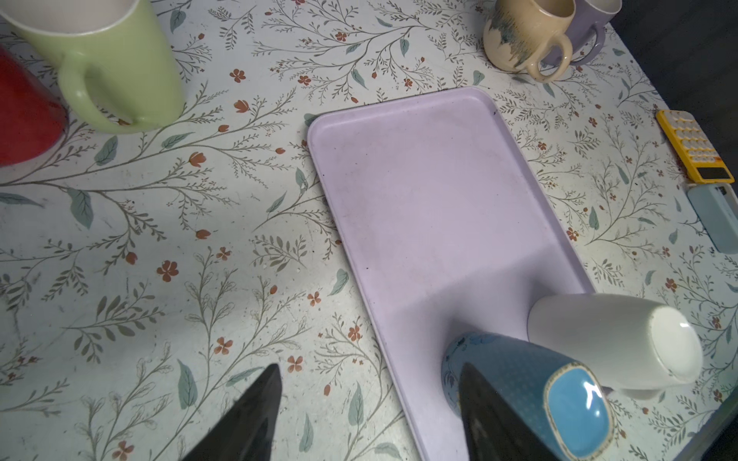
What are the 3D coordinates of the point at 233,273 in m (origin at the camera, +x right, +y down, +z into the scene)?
(-0.126, 0.038, 0.240)

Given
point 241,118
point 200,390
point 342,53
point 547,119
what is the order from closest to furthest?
point 200,390 < point 241,118 < point 342,53 < point 547,119

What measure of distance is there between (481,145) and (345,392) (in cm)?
31.9

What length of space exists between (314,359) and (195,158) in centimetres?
21.9

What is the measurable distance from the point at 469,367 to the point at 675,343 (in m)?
0.231

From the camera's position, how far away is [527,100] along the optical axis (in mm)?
400

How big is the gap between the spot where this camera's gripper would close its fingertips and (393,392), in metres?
0.176

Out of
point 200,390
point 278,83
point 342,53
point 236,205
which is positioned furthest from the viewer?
point 342,53

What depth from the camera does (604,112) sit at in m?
0.436

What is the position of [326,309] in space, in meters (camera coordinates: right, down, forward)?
(-0.041, 0.072, 0.249)

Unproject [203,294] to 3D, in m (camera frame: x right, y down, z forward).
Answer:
(-0.148, 0.053, 0.229)

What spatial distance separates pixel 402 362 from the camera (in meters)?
0.249

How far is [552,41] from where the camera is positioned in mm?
338

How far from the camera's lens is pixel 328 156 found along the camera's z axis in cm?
29.2

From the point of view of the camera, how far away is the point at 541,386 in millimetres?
167

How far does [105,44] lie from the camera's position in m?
0.173

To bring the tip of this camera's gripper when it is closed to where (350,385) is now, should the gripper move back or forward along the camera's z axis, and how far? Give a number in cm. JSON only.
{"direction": "forward", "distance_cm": 14.2}

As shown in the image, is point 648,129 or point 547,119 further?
point 648,129

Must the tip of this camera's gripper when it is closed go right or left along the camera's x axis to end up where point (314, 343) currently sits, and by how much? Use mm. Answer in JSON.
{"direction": "left", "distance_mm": 50}

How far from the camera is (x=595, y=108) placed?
0.432m

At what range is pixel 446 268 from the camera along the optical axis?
287 millimetres

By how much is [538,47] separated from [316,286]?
15.92 inches

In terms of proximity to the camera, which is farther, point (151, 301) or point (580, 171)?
point (580, 171)

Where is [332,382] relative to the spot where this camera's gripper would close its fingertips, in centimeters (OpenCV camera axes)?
(-3.3, 7.7, 14.0)

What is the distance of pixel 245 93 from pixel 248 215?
0.138 metres

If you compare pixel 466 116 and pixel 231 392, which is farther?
pixel 466 116

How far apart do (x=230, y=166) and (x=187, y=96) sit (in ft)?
0.294
